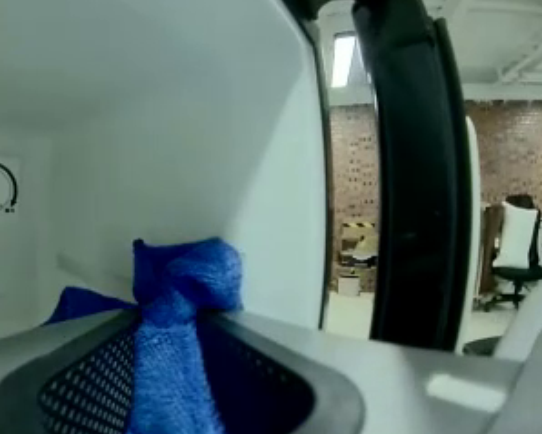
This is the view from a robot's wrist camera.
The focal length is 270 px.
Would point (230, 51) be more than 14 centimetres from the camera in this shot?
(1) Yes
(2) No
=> 2
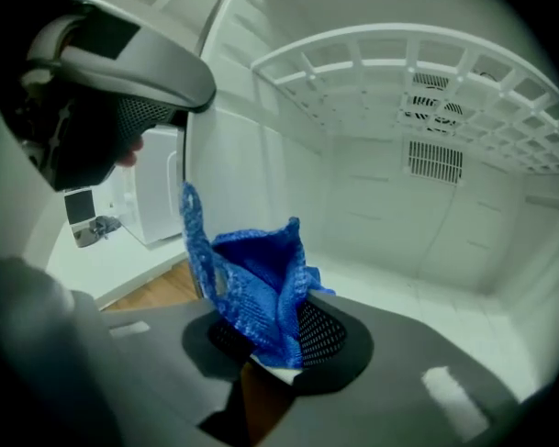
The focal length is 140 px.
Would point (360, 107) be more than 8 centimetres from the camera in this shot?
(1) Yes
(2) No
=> 1
